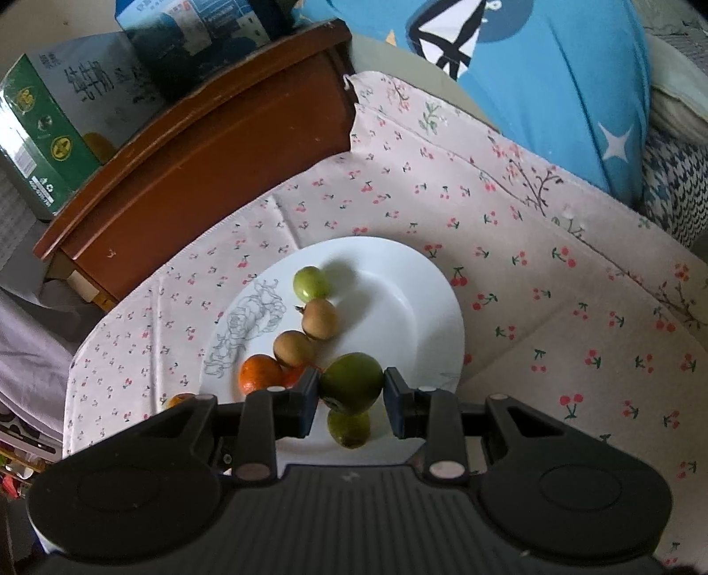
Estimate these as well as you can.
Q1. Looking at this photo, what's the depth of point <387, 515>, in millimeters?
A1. 45 mm

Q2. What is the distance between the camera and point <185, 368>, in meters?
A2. 0.29 m

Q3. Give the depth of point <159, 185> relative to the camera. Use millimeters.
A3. 337 mm

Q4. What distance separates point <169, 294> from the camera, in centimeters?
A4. 37 cm

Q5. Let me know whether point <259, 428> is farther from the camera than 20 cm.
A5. no

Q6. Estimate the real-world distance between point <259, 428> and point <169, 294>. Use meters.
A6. 0.36 m

